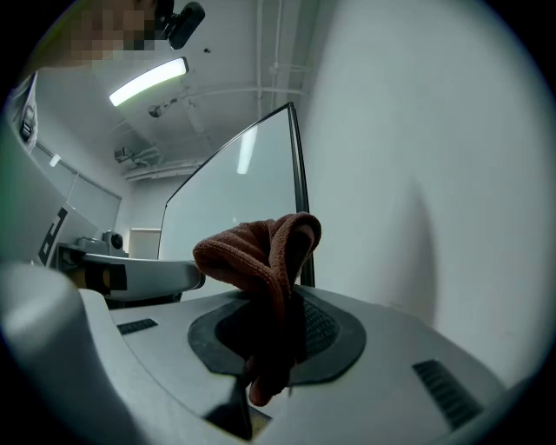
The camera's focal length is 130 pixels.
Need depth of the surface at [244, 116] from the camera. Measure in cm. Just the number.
187.7
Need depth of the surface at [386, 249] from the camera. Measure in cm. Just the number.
39.1
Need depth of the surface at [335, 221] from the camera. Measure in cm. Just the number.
75.9
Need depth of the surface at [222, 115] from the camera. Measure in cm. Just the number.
180.2
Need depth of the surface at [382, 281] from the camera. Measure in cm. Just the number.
38.9
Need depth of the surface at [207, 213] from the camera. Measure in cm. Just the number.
41.8
